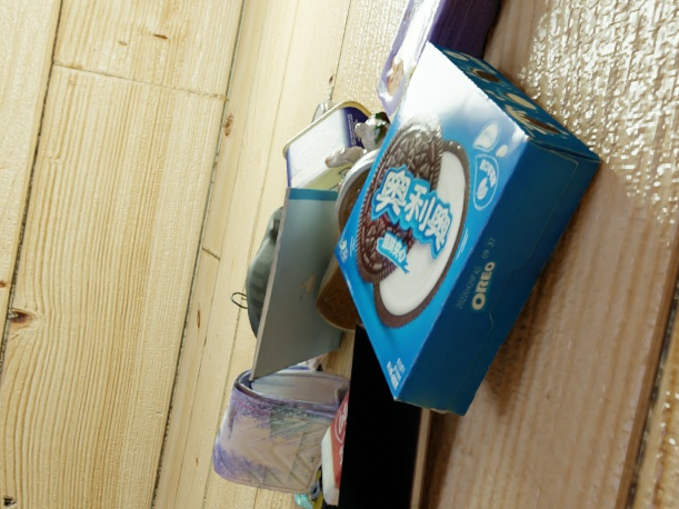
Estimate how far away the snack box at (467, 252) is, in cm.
73.7
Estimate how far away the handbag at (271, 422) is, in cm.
109.9
